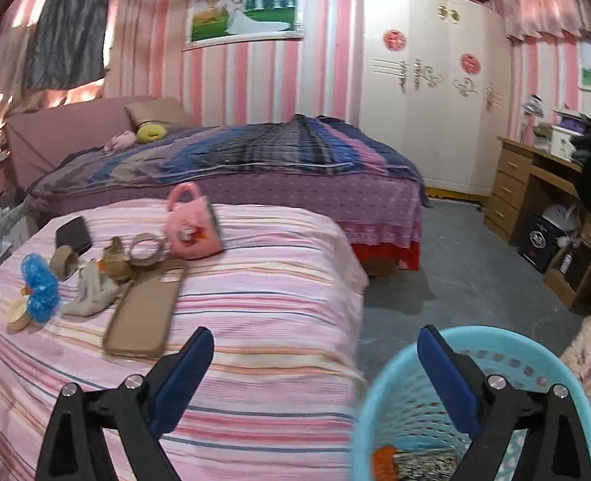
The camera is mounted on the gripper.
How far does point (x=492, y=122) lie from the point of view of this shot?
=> 180.6 cm.
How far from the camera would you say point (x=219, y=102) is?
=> 252.0 cm.
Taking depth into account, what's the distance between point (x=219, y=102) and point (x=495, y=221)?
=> 289.9 cm.
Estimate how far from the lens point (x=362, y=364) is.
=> 73.1 cm.
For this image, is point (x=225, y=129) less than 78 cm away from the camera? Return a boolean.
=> False
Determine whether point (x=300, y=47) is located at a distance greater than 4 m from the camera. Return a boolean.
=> False
